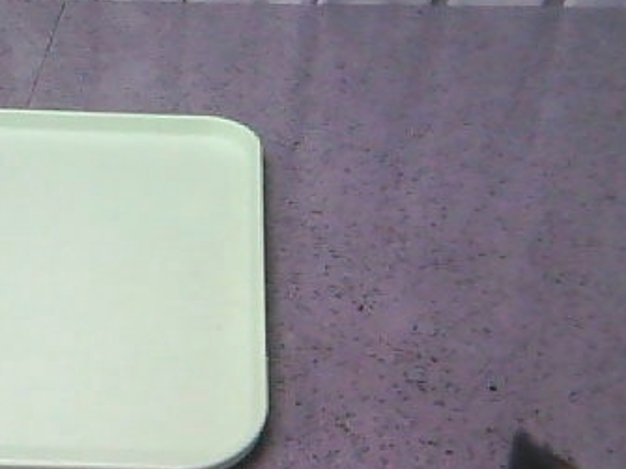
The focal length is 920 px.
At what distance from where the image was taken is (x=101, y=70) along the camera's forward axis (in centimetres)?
60.0

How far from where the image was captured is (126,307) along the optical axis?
406mm

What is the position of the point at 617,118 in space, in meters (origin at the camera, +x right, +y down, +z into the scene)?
(0.182, -0.069, 0.589)

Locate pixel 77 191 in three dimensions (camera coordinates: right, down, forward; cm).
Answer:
(-12.5, -2.3, 48.0)

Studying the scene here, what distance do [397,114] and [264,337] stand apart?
0.766 feet

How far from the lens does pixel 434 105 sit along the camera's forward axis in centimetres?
59.0

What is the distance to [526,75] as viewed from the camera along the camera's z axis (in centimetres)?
63.0

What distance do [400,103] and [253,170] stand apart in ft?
0.441

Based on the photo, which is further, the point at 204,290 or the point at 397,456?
the point at 204,290

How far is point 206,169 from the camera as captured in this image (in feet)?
1.661

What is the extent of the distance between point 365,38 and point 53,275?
33.0cm

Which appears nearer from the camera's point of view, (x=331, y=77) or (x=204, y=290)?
(x=204, y=290)

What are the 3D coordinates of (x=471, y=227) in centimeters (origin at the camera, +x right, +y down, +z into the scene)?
(8.0, -0.3, 48.4)

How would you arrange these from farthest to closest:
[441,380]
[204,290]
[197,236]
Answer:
[197,236] → [204,290] → [441,380]

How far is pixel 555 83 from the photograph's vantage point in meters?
0.625

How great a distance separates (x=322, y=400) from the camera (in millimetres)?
373

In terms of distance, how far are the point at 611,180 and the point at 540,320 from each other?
0.448 ft

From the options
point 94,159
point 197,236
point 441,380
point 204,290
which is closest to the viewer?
point 441,380

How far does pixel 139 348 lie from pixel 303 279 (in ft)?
0.297

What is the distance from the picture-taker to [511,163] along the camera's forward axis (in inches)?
21.14

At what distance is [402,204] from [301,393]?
153 millimetres

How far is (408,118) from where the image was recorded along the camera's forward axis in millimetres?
574

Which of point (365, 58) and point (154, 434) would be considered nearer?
point (154, 434)
